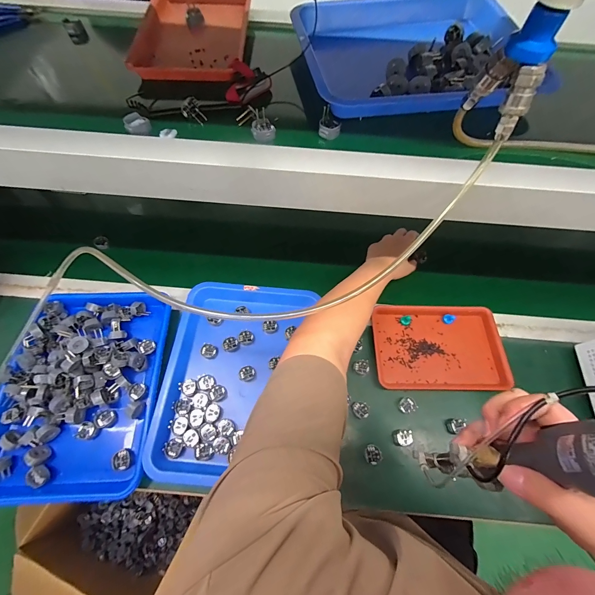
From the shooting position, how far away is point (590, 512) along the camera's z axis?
19.6 cm

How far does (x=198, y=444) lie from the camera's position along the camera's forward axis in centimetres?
45.4

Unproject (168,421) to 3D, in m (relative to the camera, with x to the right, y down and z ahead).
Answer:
(-0.206, 0.198, 0.458)

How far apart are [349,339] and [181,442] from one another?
12.52 inches

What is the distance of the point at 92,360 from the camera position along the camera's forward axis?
472 mm

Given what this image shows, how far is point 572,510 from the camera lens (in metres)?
0.197

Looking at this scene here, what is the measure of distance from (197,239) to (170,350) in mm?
353

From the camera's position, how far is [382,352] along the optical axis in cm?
53.8

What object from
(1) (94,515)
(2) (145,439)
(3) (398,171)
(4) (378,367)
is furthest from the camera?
(1) (94,515)

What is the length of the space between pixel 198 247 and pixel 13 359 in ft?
1.391

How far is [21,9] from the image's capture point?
1.560 ft

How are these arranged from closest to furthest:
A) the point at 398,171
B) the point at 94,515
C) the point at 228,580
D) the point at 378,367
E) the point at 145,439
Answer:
the point at 228,580, the point at 398,171, the point at 145,439, the point at 378,367, the point at 94,515

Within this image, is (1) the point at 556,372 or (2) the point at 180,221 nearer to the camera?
(1) the point at 556,372

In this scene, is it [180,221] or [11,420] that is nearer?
[11,420]

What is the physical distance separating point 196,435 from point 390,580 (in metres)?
0.365

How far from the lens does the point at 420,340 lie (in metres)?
0.550

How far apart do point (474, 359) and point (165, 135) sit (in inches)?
24.17

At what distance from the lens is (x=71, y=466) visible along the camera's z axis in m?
0.437

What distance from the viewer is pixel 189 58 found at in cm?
42.7

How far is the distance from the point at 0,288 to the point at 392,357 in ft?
2.559

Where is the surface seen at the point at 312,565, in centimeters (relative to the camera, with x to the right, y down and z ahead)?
(0.8, 14.3, 15.3)

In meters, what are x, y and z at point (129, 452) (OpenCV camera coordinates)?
(-0.259, 0.239, 0.443)

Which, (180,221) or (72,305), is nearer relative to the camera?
(72,305)
